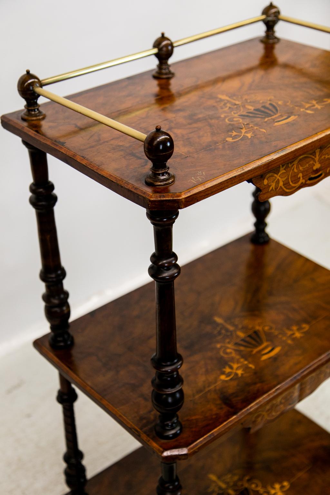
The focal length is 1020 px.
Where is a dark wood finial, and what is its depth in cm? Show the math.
Position in the image: (159, 157)
Opposite edges: (158, 125), (160, 185)
Size in the image = sqrt((160 - 158)^2 + (185 - 125)^2) = 60 px
Physical size ≈ 6.8 cm
Depth = focal length * physical size / size in the image = 1020 * 6.8 / 60 = 115.6 cm
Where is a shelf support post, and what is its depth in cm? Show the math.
Position in the image: (166, 328)
Opposite edges: (162, 212), (168, 437)
Size in the image = sqrt((168 - 162)^2 + (437 - 212)^2) = 225 px
Physical size ≈ 27.9 cm
Depth = focal length * physical size / size in the image = 1020 * 27.9 / 225 = 126.5 cm
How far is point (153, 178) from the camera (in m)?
1.173
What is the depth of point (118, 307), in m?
1.568
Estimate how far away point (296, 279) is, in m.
1.651
